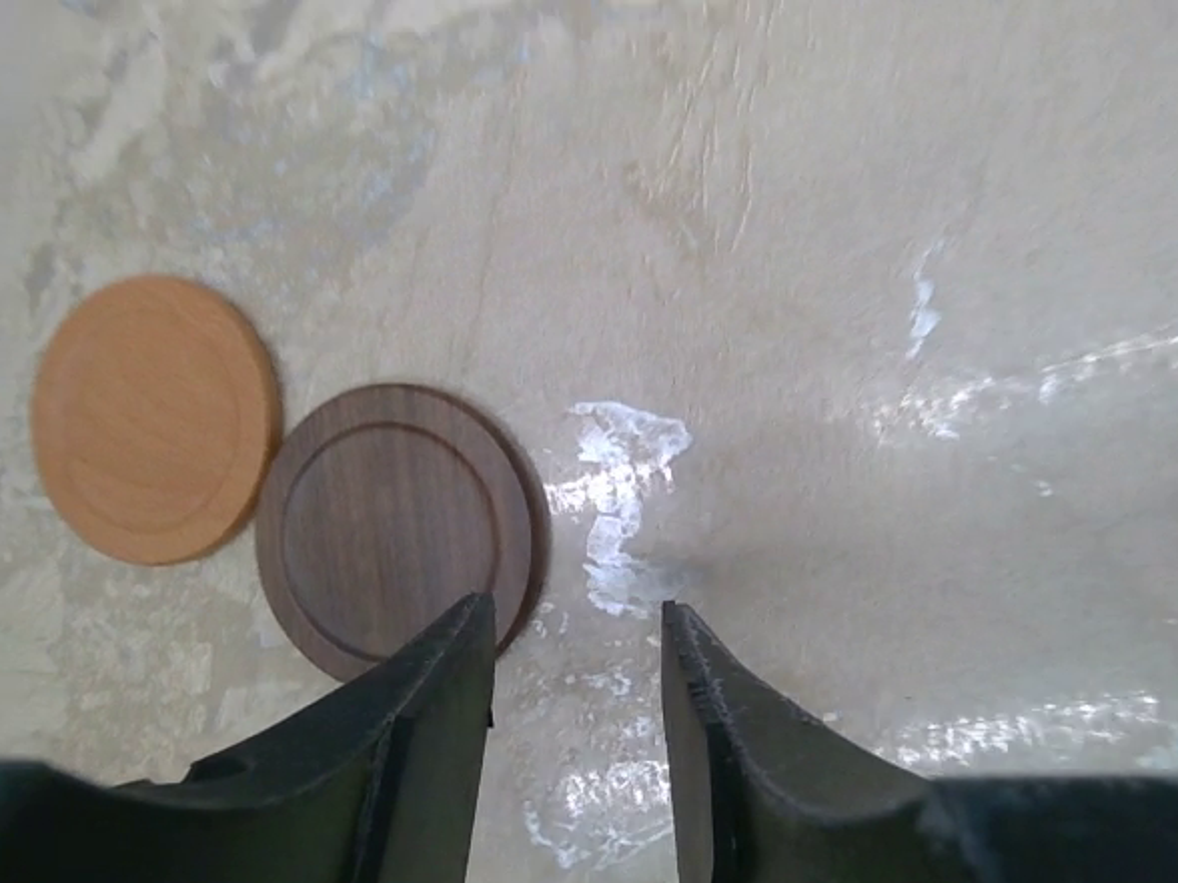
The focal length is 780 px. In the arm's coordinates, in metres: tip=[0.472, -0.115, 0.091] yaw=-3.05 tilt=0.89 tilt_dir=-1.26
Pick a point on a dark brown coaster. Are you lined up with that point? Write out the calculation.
Dark brown coaster: at (397, 527)
Where the gripper would land if it went straight down: (650, 583)
Error right in the picture ≈ -0.071 m
Error up in the picture ≈ 0.015 m
Picture right, in the arm's axes = (cos(yaw), sin(yaw)) = (cos(-3.05), sin(-3.05)) = (-0.996, -0.091)
Picture up, in the arm's axes = (-sin(yaw), cos(yaw)) = (0.091, -0.996)
Move = error right × picture right + error up × picture up = -0.071 × (-0.996, -0.091) + 0.015 × (0.091, -0.996) = (0.072, -0.008) m
Goal = tip + move = (0.472, -0.115) + (0.072, -0.008) = (0.544, -0.123) m
Length of the move = √(0.072² + (-0.008)²) = 0.072 m
Lined up (within 0.02 m)? 0.072 ≥ 0.02, so no
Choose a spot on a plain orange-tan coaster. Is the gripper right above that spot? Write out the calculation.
Plain orange-tan coaster: at (153, 417)
Where the gripper would land if it went straight down: (650, 583)
Error right in the picture ≈ -0.155 m
Error up in the picture ≈ 0.047 m
Picture right, in the arm's axes = (cos(yaw), sin(yaw)) = (cos(-3.05), sin(-3.05)) = (-0.996, -0.091)
Picture up, in the arm's axes = (-sin(yaw), cos(yaw)) = (0.091, -0.996)
Move = error right × picture right + error up × picture up = -0.155 × (-0.996, -0.091) + 0.047 × (0.091, -0.996) = (0.159, -0.033) m
Goal = tip + move = (0.472, -0.115) + (0.159, -0.033) = (0.631, -0.148) m
Length of the move = √(0.159² + (-0.033)²) = 0.162 m
Lined up (within 0.02 m)? 0.162 ≥ 0.02, so no
